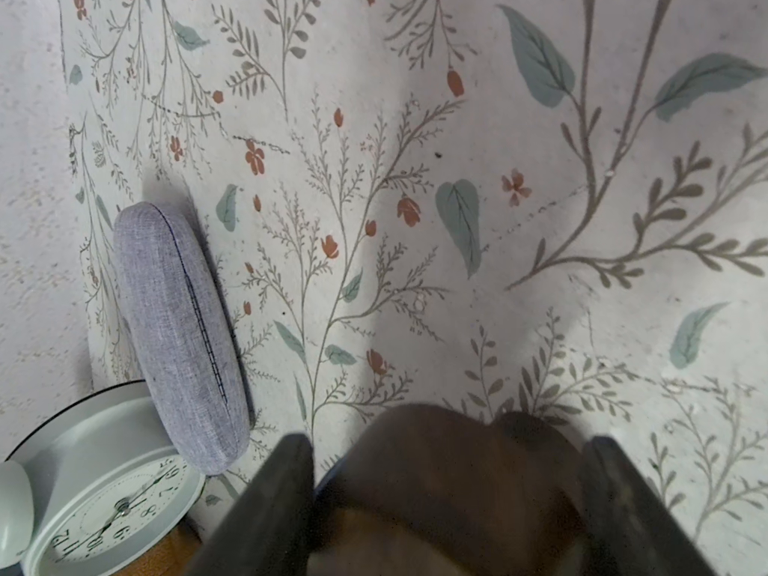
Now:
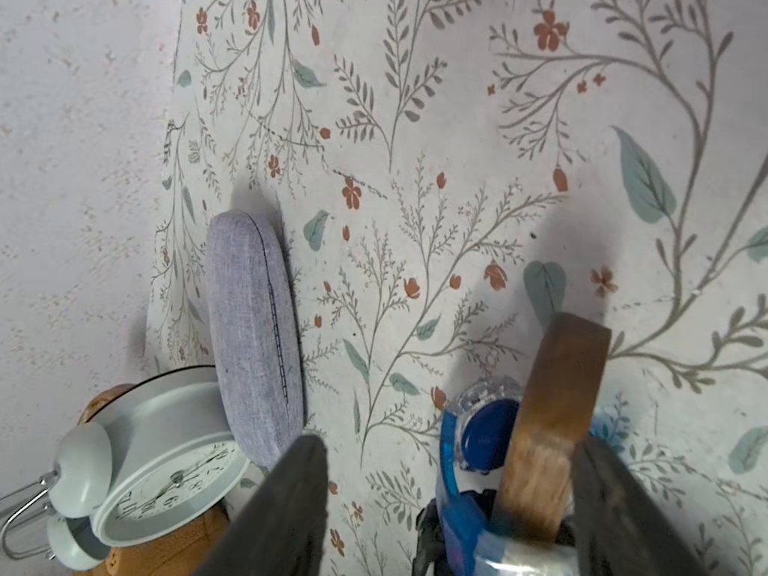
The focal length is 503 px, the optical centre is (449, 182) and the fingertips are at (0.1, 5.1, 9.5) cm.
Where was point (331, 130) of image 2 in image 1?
[223, 92]
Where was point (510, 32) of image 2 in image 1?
out of view
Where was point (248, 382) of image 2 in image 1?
[177, 386]
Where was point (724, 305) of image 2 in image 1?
[641, 180]
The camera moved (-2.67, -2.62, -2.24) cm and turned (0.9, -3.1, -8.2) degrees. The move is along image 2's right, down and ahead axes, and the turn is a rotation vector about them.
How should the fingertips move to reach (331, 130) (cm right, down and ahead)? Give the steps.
Same point in image 1: (223, 92)
Lens distortion: small
With the camera's turn undone = (223, 92) rotated by (-0.9, 3.1, 8.2) degrees = (270, 73)
Parallax in x = 270 - 331 = -61 px
Pixels from centre = 270 - 449 = -179 px
Depth = (focal length × move right - pixels from centre × move ahead) / parallax = (503 × (-2.67) - (-179) × (-2.24)) / (-61) = (-1343.01 - 400.96) / (-61) = -1743.97 / (-61) = 28.6 cm
Right of the camera ≈ -6.7 cm
Down from the camera ≈ -2.7 cm
From the fingertips = (right, down, depth) - fingertips = (-6.7, -2.7, 28.6) - (0.1, 5.1, 9.5) = (-6.8, -7.8, 19.1) cm
Would the fingertips close on that exact spot? no
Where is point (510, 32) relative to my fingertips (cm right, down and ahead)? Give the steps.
Same point in image 1: out of view, so can't triangulate
Depth ≈ 19.4 cm
Right of the camera ≈ 2.4 cm
Down from the camera ≈ -5.4 cm
From the fingertips = (right, down, depth) - fingertips = (2.4, -5.4, 19.4) - (0.1, 5.1, 9.5) = (2.3, -10.5, 9.9) cm
Would the fingertips close on that exact spot? no
